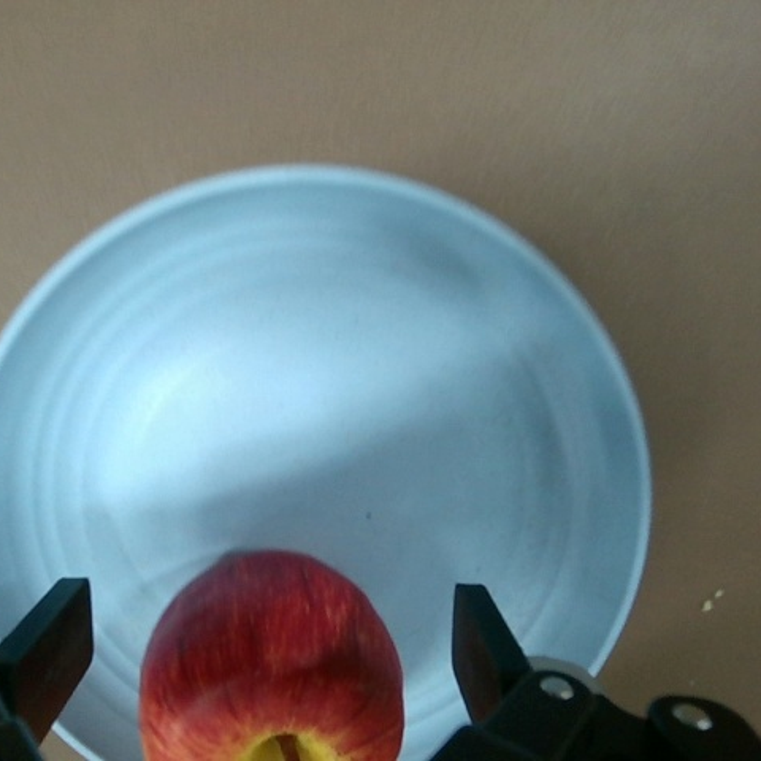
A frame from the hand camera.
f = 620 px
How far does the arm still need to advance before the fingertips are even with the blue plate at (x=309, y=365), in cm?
About 3.2cm
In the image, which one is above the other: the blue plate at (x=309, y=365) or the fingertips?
The blue plate at (x=309, y=365)
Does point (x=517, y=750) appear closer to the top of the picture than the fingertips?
No
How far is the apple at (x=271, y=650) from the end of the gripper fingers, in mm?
About 16mm
